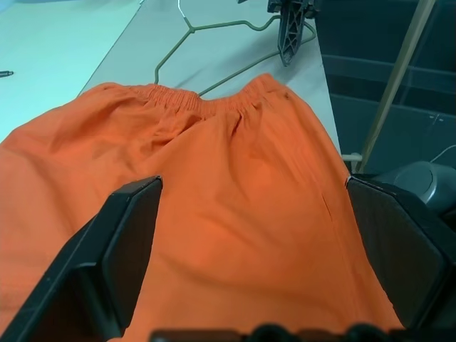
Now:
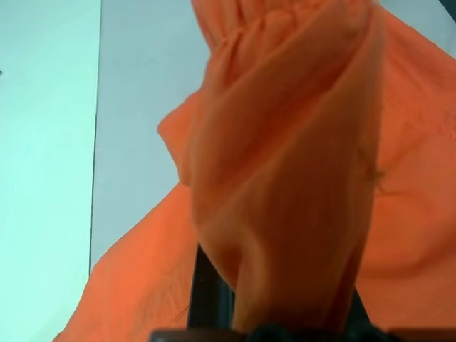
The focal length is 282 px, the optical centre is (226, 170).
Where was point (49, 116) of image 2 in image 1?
[25, 114]
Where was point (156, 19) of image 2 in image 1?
[142, 71]
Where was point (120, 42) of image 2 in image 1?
[108, 79]
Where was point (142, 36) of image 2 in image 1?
[125, 79]
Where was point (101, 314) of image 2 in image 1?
out of view
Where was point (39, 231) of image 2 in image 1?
out of view
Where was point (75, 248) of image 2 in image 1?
out of view
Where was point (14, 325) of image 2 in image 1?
out of view
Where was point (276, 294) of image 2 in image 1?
out of view
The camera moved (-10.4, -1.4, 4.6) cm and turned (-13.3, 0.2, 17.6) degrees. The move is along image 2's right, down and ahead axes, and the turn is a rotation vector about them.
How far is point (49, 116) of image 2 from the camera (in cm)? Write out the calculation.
Same point in image 1: (25, 114)
Lens distortion: small
With the camera's turn undone = (25, 114) rotated by (13.3, -0.2, -17.6) degrees = (-5, 112)
Shift in x = -5 - 49 = -54 px
Pixels from centre = -5 - 226 = -231 px
Depth = (focal length * move right - pixels from centre * move ahead) / shift = (282 * (-10.4) - (-231) * 4.6) / (-54) = (-2932.8 - (-1062.6)) / (-54) = -1870.2 / (-54) = 34.6 cm
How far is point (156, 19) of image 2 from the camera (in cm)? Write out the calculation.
Same point in image 1: (142, 71)
Lens distortion: small
With the camera's turn undone = (142, 71) rotated by (13.3, -0.2, -17.6) degrees = (92, 26)
Shift in x = 92 - 156 = -64 px
Pixels from centre = 92 - 226 = -134 px
Depth = (focal length * move right - pixels from centre * move ahead) / shift = (282 * (-10.4) - (-134) * 4.6) / (-64) = (-2932.8 - (-616.4)) / (-64) = -2316.4 / (-64) = 36.2 cm
